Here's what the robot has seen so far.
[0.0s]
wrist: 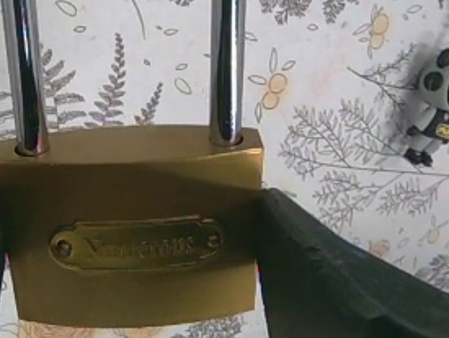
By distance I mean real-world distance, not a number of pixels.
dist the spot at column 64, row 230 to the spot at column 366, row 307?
~7.3 cm.
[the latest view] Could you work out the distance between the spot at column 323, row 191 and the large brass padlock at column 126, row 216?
~20.3 cm.
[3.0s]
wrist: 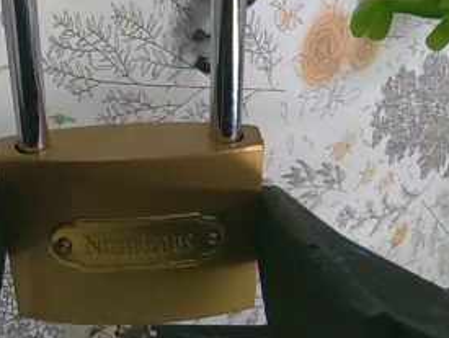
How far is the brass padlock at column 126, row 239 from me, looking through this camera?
~13.6 cm.
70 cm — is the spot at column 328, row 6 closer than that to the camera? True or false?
True.
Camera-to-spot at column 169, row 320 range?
~15.0 cm.
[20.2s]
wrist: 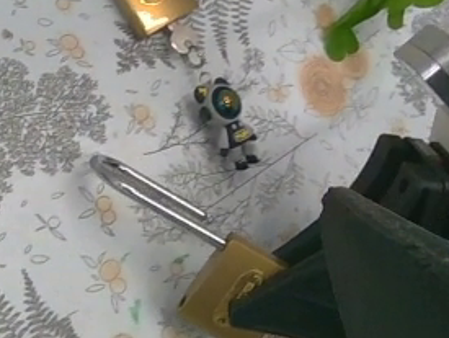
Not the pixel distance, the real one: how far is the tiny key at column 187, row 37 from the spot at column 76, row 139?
~10.0 cm.
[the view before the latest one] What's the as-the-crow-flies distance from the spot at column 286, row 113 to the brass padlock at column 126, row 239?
~24.0 cm.
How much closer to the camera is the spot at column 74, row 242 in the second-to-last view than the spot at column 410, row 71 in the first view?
19.2 cm.
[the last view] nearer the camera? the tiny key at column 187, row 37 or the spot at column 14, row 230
The spot at column 14, row 230.
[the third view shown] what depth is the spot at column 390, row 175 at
~33.6 cm.
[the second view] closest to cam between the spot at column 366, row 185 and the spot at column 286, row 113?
The spot at column 286, row 113.
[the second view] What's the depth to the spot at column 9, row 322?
~27.3 cm.
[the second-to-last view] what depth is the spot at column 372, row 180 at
~46.7 cm.
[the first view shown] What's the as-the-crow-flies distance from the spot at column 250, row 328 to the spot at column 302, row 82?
~13.0 cm.
